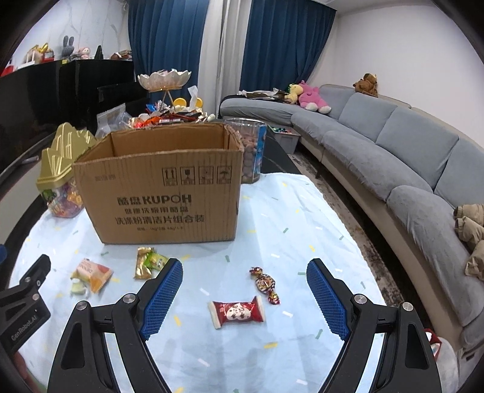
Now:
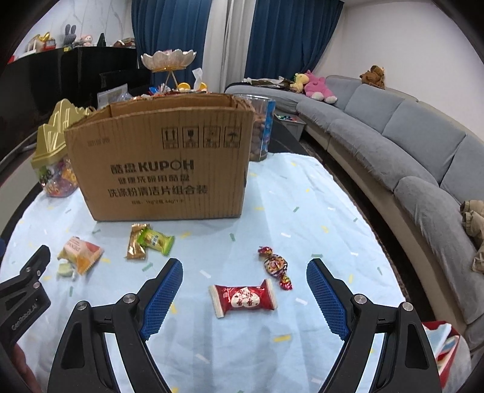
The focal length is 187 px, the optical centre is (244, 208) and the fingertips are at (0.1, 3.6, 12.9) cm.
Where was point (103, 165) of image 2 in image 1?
[110, 197]
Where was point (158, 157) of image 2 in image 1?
[160, 192]
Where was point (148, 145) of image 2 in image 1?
[150, 182]
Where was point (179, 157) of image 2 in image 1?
[178, 193]
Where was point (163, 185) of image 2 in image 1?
[165, 215]
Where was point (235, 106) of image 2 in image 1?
[227, 140]
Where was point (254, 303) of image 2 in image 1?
[246, 316]
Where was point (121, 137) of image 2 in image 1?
[125, 175]
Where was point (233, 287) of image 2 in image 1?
[228, 303]
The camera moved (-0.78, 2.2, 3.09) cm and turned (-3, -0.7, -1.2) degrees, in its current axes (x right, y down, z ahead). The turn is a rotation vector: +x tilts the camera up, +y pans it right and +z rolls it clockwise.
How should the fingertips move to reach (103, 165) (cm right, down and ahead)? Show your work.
Same point in image 1: (110, 197)
Lens distortion: too large to triangulate
Estimated depth ≈ 16.7 cm
Right of the camera ≈ -16.4 cm
Down from the camera ≈ -4.9 cm
Offset = (right, down, depth) - fingertips = (-16.4, -4.9, 16.7) - (0.1, 3.6, 12.9) = (-16.5, -8.5, 3.8) cm
Between the fingers? no
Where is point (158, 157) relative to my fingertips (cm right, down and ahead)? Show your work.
Same point in image 1: (160, 192)
Lens distortion: too large to triangulate
Estimated depth ≈ 17.9 cm
Right of the camera ≈ -9.2 cm
Down from the camera ≈ -5.4 cm
Offset = (right, down, depth) - fingertips = (-9.2, -5.4, 17.9) - (0.1, 3.6, 12.9) = (-9.3, -9.0, 5.0) cm
Between the fingers? no
